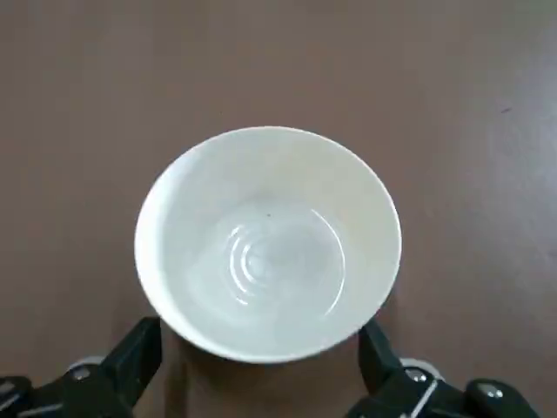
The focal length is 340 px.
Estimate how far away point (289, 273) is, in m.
0.171
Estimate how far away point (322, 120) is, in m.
0.243
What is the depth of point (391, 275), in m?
0.140
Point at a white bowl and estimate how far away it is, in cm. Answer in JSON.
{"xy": [267, 231], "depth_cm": 18.0}
